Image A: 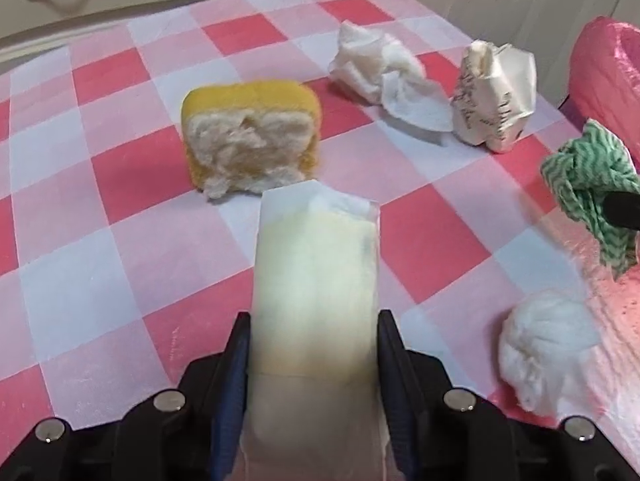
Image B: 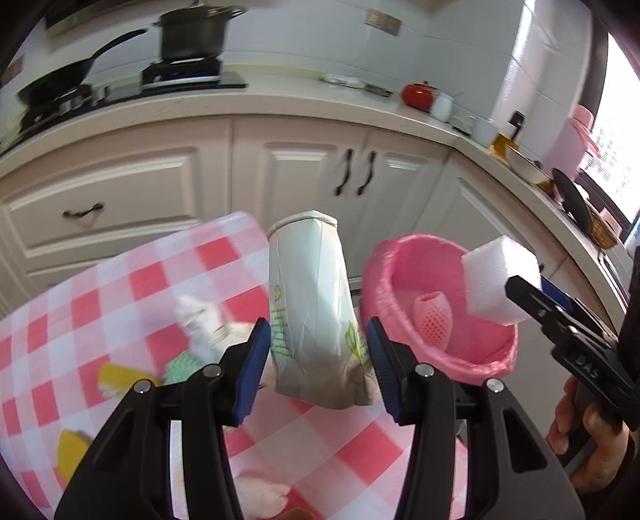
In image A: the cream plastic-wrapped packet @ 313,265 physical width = 0.03 m
